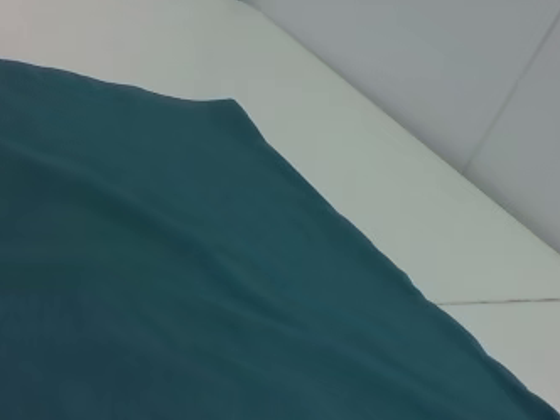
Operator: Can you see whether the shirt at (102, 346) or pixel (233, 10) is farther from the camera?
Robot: pixel (233, 10)
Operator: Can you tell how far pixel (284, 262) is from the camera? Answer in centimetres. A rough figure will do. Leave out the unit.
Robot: 65
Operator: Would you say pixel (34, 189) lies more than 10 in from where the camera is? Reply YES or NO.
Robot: YES
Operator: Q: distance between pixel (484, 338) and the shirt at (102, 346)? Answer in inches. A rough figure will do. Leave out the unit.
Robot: 13
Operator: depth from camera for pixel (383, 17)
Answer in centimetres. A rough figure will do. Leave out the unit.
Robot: 112
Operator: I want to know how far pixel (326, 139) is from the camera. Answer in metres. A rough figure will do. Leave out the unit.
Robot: 0.94
